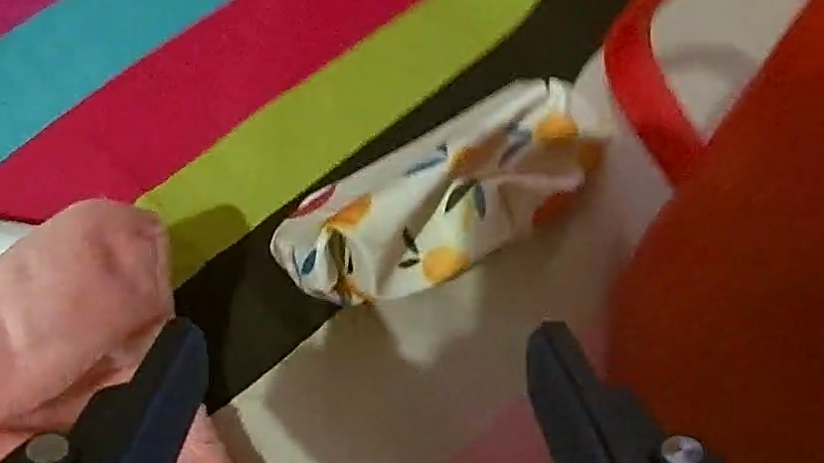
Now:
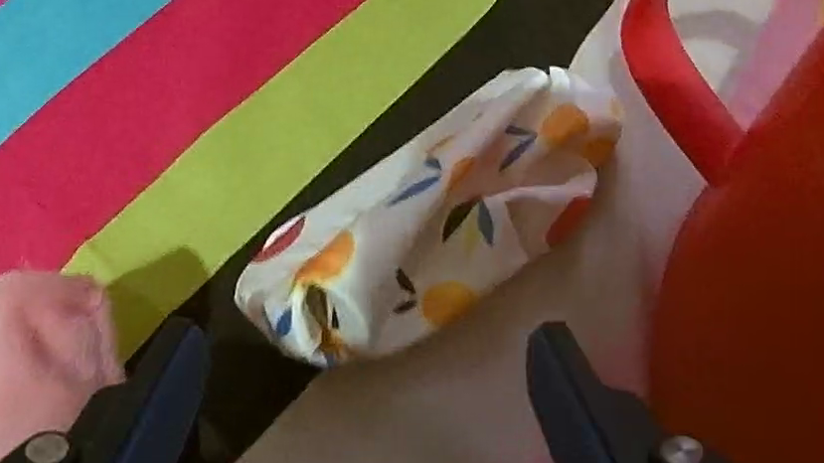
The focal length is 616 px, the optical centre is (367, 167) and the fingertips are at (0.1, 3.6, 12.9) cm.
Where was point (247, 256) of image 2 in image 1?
[284, 214]
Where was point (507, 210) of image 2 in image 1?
[498, 191]
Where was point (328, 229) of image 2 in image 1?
[351, 194]
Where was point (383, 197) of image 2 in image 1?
[397, 172]
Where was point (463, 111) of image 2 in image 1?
[475, 111]
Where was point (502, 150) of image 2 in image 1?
[502, 145]
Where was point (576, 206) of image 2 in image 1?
[560, 196]
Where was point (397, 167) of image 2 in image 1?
[413, 151]
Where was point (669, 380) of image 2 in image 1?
[628, 344]
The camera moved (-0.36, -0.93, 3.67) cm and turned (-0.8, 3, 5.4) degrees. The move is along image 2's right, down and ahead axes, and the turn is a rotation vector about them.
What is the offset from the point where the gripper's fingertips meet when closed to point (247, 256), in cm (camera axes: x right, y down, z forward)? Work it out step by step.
Same point in image 1: (284, 214)
Lens distortion: small
With the camera's turn undone = (284, 214) rotated by (0.8, -3, -5.4) degrees = (255, 215)
Shift in y = 215 - 256 = -41 px
Pixels from centre = 215 - 167 = 48 px
Depth = (focal length * move down - pixels from centre * move ahead) / shift = (616 * (-0.93) - 48 * 3.67) / (-41) = (-572.88 - 176.16) / (-41) = -749.04 / (-41) = 18.3 cm
Right of the camera = (x - centre x) * depth / focal length = (247 - 367) * 18.3 / 616 = -3.6 cm
Down from the camera = (y - centre y) * depth / focal length = (256 - 167) * 18.3 / 616 = 2.6 cm
From the fingertips = (right, down, depth) - fingertips = (-3.6, 2.6, 18.3) - (0.1, 3.6, 12.9) = (-3.7, -1.0, 5.4) cm
Between the fingers? no
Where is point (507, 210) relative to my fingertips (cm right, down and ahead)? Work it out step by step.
Same point in image 1: (498, 191)
Lens distortion: small
With the camera's turn undone = (498, 191) rotated by (0.8, -3, -5.4) degrees = (466, 171)
Shift in x = 466 - 507 = -41 px
Pixels from centre = 466 - 367 = 99 px
Depth = (focal length * move right - pixels from centre * move ahead) / shift = (616 * (-0.36) - 99 * 3.67) / (-41) = (-221.76 - 363.33) / (-41) = -585.09 / (-41) = 14.3 cm
Right of the camera = (x - centre x) * depth / focal length = (507 - 367) * 14.3 / 616 = 3.2 cm
Down from the camera = (y - centre y) * depth / focal length = (210 - 167) * 14.3 / 616 = 1.0 cm
From the fingertips = (right, down, depth) - fingertips = (3.2, 1.0, 14.3) - (0.1, 3.6, 12.9) = (3.1, -2.6, 1.4) cm
Between the fingers? no
